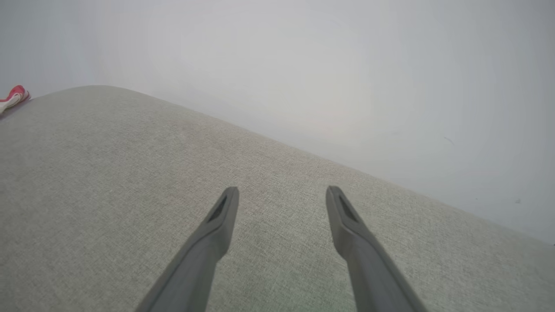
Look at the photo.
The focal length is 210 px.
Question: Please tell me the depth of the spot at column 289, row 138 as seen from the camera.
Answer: 479 millimetres.

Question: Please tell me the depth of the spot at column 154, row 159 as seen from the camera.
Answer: 235 millimetres.

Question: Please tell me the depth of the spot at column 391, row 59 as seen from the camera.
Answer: 322 millimetres.

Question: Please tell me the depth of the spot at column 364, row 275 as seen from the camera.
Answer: 64 millimetres.

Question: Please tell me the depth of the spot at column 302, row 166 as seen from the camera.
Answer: 260 millimetres.

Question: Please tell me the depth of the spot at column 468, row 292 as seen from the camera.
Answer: 158 millimetres.

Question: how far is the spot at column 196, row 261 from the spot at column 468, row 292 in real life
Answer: 203 millimetres.

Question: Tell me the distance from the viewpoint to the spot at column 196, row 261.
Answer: 69 millimetres.

